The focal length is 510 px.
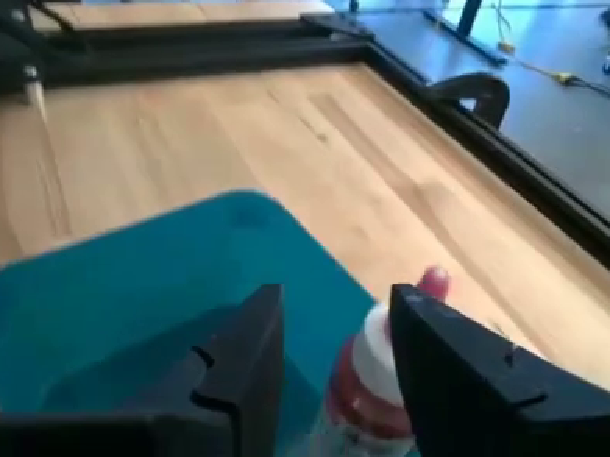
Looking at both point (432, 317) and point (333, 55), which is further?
point (333, 55)

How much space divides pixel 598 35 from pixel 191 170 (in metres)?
3.785

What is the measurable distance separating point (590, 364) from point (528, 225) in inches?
4.36

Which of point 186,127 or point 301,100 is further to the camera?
point 301,100

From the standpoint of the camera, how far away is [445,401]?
77 millimetres

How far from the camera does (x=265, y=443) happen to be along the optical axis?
81 mm

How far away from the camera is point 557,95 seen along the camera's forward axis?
2582 millimetres

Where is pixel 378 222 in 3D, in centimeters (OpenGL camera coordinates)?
(4.7, 0.4, -33.1)

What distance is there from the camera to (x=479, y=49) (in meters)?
2.855

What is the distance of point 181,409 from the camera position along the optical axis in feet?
0.189

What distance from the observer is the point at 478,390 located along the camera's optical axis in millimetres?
66

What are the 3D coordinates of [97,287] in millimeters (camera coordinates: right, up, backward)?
(-88, -25, -213)

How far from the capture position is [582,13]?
3.608 meters

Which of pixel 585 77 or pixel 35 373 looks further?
pixel 585 77

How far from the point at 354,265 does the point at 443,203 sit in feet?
0.323

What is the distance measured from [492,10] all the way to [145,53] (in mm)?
3486

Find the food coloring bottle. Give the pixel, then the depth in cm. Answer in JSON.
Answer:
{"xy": [372, 381], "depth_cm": 14.1}

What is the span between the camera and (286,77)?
466 millimetres
